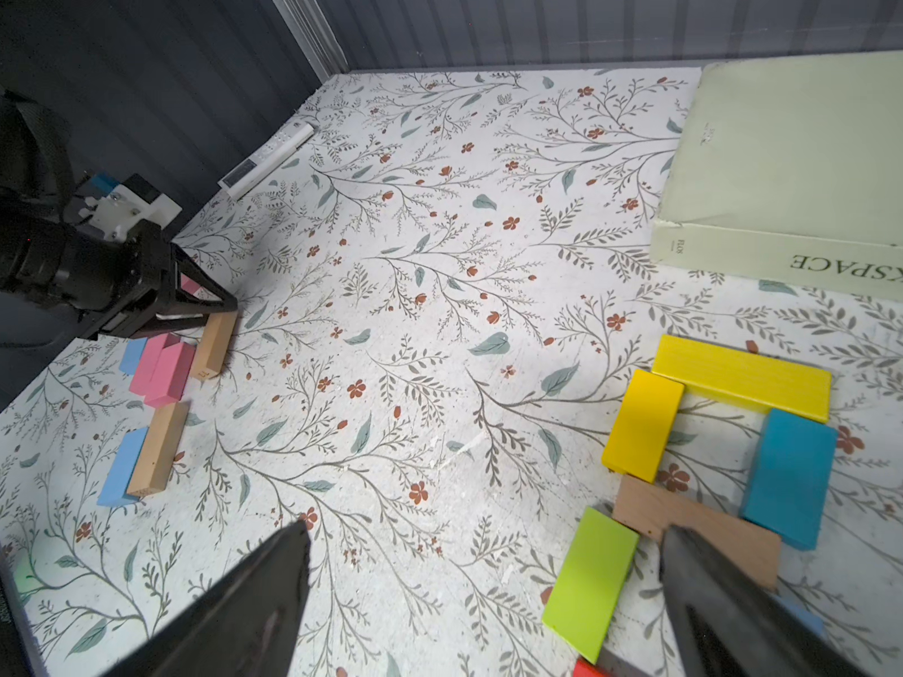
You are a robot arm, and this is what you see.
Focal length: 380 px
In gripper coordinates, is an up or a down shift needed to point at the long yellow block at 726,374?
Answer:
In the end effector's frame, pointing straight at the long yellow block at 726,374 requires the gripper to move down.
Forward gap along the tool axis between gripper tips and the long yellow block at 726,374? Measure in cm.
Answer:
Approximately 13.2 cm.
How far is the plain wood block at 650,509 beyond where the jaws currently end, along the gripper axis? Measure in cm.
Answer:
8.2 cm forward.
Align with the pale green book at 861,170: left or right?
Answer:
I'm going with right.
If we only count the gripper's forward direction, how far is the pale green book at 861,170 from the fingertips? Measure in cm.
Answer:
19.5 cm forward.
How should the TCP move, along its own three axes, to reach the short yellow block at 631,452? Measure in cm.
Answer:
It's 8.2 cm right, 7.0 cm down and 10.7 cm forward in the gripper's frame.
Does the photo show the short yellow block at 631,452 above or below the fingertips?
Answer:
In the photo, the short yellow block at 631,452 is above the fingertips.
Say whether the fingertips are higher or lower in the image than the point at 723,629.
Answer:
In the image, the fingertips appear higher than the point at 723,629.
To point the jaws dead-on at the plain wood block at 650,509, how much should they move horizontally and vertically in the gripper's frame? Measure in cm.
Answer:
The alignment correction needed for the plain wood block at 650,509 in the tool frame is 8.6 cm right and 8.4 cm down.
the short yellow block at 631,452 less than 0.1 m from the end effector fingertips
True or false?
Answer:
false
